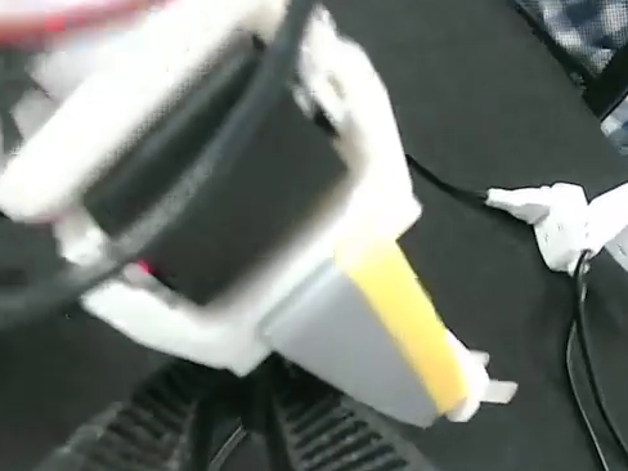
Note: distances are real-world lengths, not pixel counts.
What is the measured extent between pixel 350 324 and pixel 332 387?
0.065 feet

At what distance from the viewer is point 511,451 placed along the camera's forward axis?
29.5 centimetres

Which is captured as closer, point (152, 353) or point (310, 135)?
point (310, 135)

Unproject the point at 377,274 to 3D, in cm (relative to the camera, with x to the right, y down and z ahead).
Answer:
(1.0, 0.6, 9.4)

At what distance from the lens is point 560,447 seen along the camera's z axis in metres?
0.309

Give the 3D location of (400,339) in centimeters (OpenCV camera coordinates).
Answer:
(1.6, 1.9, 10.5)

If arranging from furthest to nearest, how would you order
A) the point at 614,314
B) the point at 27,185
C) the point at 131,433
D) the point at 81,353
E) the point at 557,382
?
the point at 614,314, the point at 557,382, the point at 81,353, the point at 131,433, the point at 27,185

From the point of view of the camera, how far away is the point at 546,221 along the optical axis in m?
0.376

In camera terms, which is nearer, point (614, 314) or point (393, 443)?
point (393, 443)

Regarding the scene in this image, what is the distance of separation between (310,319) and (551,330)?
0.975 feet

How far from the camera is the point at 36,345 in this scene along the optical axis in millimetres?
227

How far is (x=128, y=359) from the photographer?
239mm

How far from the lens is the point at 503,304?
1.135 ft

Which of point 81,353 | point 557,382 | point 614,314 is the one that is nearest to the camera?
point 81,353

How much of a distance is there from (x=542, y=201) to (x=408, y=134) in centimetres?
9.3

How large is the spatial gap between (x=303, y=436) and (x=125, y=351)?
163 mm

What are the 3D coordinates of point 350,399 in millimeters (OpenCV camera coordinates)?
(7, 31, 110)

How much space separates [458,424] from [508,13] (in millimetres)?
388

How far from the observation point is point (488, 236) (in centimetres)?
37.1

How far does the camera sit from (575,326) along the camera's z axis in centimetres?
35.8

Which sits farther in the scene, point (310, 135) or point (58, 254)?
point (58, 254)

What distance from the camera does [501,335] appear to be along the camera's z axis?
332 millimetres

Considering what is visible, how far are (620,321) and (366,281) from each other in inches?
13.67
